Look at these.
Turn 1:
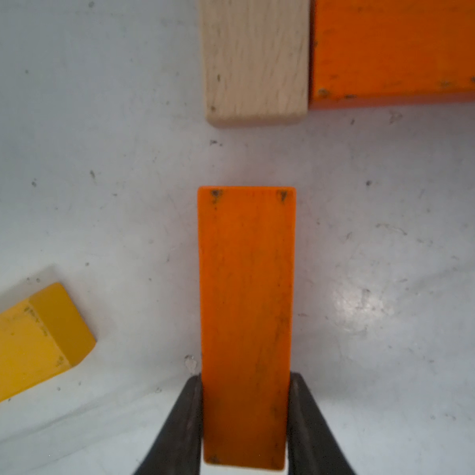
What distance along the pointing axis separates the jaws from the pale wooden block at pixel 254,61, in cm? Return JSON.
{"estimate_cm": 1.9}

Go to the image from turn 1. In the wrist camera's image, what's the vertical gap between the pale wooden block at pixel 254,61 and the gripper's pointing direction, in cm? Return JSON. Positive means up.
{"up_cm": 9.5}

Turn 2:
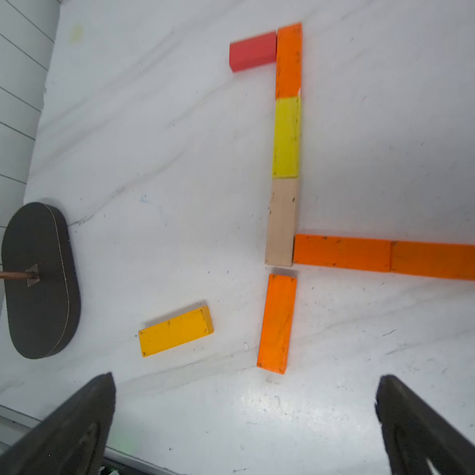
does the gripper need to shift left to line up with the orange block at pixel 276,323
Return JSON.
{"estimate": false}

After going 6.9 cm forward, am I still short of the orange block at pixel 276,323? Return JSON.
{"estimate": true}

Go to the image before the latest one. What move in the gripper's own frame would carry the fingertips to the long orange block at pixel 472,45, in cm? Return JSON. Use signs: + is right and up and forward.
{"right_cm": 5.5, "up_cm": 9.8, "forward_cm": 1.6}

